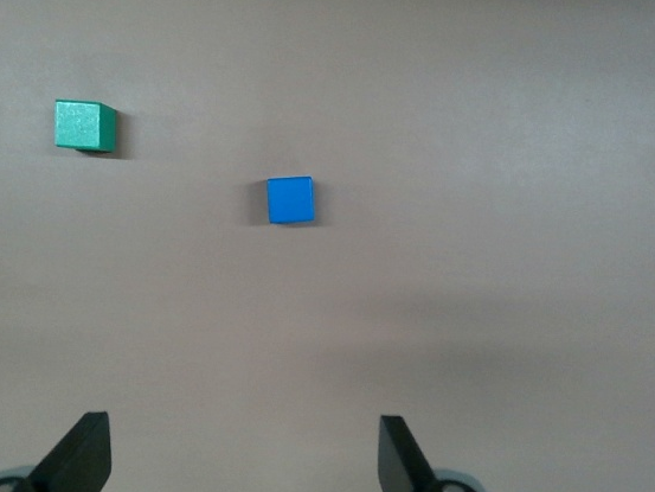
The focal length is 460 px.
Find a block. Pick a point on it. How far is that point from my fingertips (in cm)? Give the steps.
Where the fingertips would meet: pixel (250, 426), depth ≈ 16.4 cm
Block: pixel (85, 123), depth ≈ 48.8 cm
Forward = object depth - fingertip depth = 48.8 - 16.4 = 32.4 cm
Right of the fingertips ≈ -19.7 cm
Down from the fingertips ≈ -20.4 cm
Straight-line distance = √(forward² + right² + down²) = √(32.4² + (-19.7)² + (-20.4)²) = 43.1 cm
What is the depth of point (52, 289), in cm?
56.5
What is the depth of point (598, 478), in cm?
62.9
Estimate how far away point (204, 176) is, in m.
0.55
